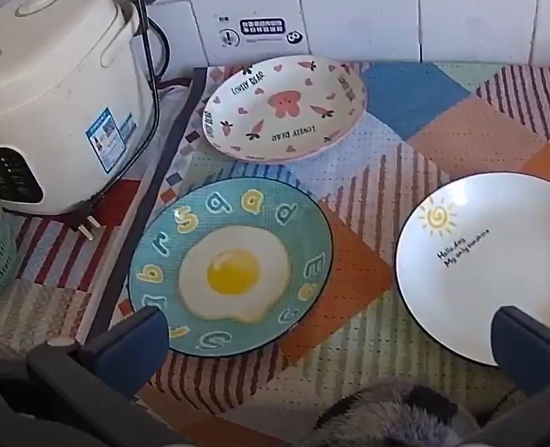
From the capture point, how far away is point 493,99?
22.54 inches

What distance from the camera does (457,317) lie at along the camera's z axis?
0.408 meters

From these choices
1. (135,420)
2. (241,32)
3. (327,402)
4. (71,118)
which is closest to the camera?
(135,420)

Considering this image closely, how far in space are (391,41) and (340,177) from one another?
223mm

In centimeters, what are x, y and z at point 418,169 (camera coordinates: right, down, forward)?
(15.5, -5.8, 52.9)

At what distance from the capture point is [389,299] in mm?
442

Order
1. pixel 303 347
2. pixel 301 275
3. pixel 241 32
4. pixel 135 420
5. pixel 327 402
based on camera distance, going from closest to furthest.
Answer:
pixel 135 420 → pixel 327 402 → pixel 303 347 → pixel 301 275 → pixel 241 32

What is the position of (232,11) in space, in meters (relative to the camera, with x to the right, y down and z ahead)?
(-0.061, -0.285, 0.642)

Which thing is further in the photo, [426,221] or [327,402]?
[426,221]

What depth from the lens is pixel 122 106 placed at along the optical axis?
1.909 feet

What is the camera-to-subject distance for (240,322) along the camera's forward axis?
17.81 inches

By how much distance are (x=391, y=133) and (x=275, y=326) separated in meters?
0.274

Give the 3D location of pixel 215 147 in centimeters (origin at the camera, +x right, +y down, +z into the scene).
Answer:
(-6.9, -8.7, 57.3)

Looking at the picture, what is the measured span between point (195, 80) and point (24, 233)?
320 mm

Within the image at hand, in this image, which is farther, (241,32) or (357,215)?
(241,32)

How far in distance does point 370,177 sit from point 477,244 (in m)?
0.143

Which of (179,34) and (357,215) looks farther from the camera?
(179,34)

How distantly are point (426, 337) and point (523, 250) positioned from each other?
126mm

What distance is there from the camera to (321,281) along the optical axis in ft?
1.435

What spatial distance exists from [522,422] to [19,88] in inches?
20.25

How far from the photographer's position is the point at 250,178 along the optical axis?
0.526m

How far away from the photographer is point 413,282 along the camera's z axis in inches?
16.69

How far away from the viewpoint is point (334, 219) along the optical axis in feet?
1.681
